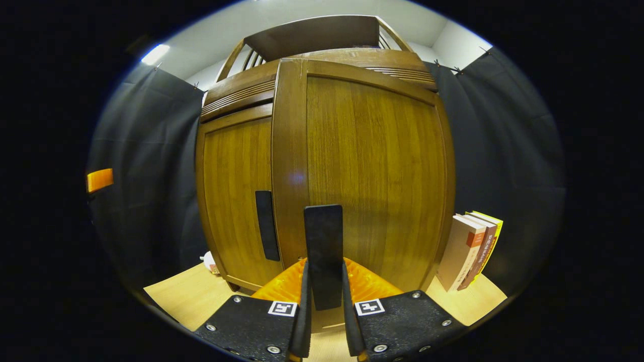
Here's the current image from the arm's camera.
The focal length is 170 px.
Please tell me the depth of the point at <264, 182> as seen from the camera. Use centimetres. ~30 cm
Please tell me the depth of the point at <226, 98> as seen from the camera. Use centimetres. ~30 cm
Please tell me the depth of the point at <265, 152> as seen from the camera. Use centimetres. ~29 cm
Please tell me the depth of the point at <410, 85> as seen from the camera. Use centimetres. ~18 cm
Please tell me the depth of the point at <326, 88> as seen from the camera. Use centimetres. ~16 cm
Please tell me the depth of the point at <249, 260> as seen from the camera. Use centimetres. ~32 cm
